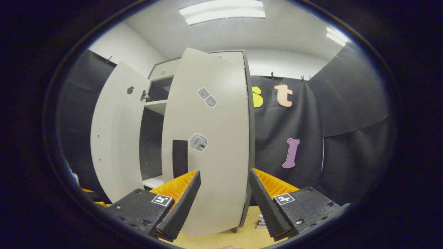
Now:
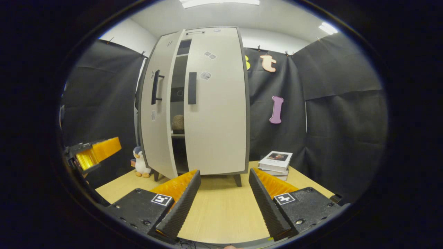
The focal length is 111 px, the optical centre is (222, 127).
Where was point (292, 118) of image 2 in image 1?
[307, 159]
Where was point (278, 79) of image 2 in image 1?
[295, 115]
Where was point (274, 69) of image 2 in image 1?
[290, 103]
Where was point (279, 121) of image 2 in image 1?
[293, 165]
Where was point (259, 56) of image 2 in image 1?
[273, 86]
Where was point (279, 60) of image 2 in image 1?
[295, 89]
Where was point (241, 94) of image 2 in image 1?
[243, 165]
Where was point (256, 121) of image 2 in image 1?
[267, 168]
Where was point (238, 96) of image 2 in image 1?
[238, 168]
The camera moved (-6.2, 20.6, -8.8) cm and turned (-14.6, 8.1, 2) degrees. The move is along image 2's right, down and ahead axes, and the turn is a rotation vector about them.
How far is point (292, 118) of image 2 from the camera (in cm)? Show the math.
Match in image 1: (307, 159)
Lens distortion: too large to triangulate
Depth ≈ 95.8 cm
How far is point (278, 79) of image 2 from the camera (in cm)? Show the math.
Match in image 1: (295, 115)
Lens distortion: too large to triangulate
Depth ≈ 93.7 cm
